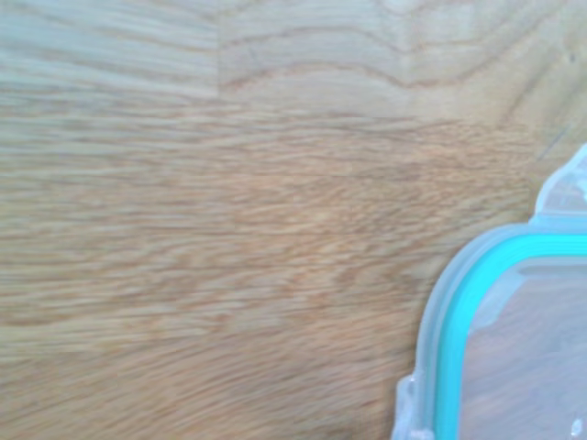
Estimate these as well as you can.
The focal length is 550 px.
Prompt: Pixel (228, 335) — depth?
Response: The camera is 12.2 cm from pixel (228, 335).

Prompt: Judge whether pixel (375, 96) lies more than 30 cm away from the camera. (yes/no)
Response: No

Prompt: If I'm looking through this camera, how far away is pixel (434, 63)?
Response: The depth is 14.4 cm.

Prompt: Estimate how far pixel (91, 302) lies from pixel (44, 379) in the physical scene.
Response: The distance is about 1.6 cm.

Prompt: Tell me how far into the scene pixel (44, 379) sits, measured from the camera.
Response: Depth: 10.4 cm.

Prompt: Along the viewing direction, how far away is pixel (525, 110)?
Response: About 16.3 cm.

